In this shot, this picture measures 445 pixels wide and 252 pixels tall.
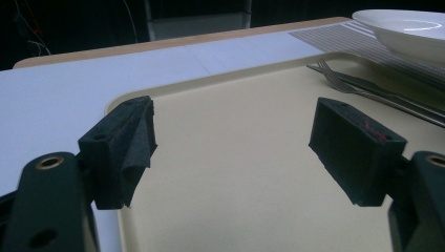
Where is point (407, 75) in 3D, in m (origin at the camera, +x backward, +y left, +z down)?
(-0.345, -0.283, -0.078)

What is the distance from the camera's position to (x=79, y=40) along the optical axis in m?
1.433

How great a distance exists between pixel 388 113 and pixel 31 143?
1.282 feet

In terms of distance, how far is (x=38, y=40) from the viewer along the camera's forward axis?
4.600 feet

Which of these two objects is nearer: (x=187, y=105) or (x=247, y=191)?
(x=247, y=191)

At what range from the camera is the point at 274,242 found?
0.154 metres

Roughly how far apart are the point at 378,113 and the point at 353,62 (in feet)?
0.444

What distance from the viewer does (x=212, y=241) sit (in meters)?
0.154

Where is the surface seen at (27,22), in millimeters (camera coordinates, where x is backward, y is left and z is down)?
(-1354, 1171, -620)

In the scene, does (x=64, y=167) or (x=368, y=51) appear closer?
(x=64, y=167)

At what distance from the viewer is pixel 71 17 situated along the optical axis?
4.464ft

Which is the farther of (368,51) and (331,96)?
(368,51)

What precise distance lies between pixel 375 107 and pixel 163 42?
1.339ft

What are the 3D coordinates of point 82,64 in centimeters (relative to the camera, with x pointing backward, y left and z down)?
(-36.0, 22.3, -9.8)

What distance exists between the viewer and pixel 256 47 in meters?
0.424

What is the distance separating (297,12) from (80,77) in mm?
1607

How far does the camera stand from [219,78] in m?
0.309

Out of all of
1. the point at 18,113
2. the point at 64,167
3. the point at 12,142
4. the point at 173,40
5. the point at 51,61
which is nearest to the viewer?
the point at 64,167

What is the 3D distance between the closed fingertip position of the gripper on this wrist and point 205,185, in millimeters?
99

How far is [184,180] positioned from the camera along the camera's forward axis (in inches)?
7.56

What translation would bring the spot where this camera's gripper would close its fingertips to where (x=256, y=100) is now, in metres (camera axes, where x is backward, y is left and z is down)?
(-0.177, -0.038, -0.028)

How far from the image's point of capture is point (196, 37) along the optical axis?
50.8cm

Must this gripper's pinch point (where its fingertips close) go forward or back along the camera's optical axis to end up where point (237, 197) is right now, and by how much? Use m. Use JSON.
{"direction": "forward", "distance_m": 0.072}

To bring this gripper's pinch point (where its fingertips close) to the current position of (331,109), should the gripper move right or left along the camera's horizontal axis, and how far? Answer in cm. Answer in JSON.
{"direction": "right", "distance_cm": 4.1}

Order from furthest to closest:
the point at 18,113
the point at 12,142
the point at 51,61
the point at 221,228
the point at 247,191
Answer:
1. the point at 51,61
2. the point at 18,113
3. the point at 12,142
4. the point at 247,191
5. the point at 221,228

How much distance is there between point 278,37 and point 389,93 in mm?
244

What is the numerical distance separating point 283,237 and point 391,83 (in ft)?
0.951
